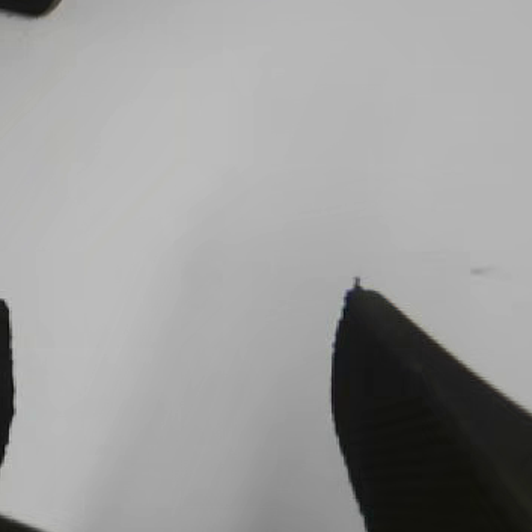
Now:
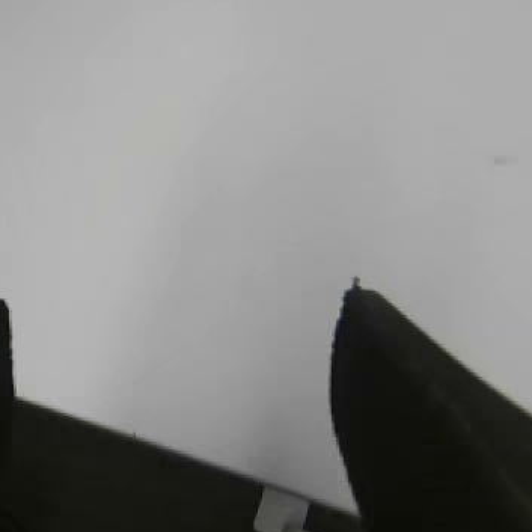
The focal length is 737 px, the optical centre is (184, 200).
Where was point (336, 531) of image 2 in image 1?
out of view
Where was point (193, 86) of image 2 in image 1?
[189, 193]
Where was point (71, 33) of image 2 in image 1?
[72, 137]
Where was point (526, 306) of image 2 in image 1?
hidden
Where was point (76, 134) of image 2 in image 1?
[70, 237]
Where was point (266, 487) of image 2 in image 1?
out of view
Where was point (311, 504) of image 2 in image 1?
out of view
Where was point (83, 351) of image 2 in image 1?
[66, 464]
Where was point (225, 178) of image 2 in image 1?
[217, 286]
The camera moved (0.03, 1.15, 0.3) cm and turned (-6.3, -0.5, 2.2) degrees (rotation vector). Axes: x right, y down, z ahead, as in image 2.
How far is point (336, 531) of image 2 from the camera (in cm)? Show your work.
In image 1: out of view, so can't triangulate
Depth by eye ≈ 29.3 cm
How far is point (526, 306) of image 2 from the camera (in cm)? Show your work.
In image 1: hidden, so can't triangulate
Depth by eye ≈ 32.4 cm
